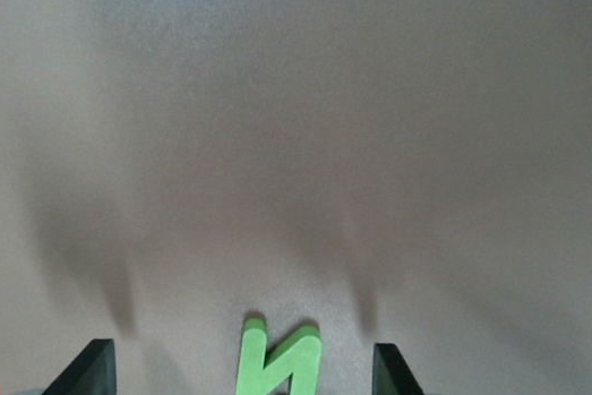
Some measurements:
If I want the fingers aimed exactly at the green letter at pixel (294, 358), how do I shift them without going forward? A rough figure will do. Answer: To center the green letter at pixel (294, 358) on the tool axis, the gripper moves 19 mm right and 4 mm up.
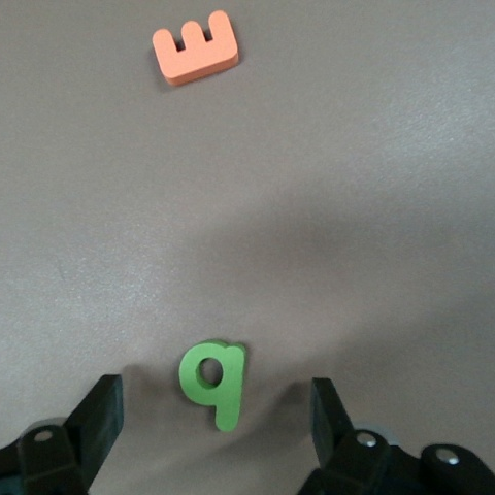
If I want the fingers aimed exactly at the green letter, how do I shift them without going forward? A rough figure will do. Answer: To center the green letter on the tool axis, the gripper moves 3 mm right and 8 mm up.
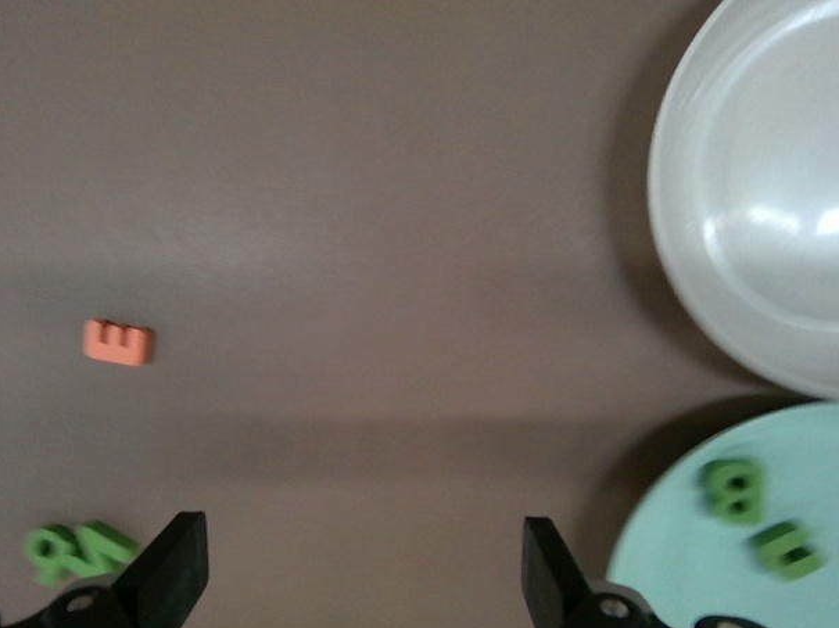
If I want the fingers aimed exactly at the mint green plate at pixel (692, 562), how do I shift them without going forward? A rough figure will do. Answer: To center the mint green plate on the tool axis, the gripper moves 156 mm right and 57 mm down.
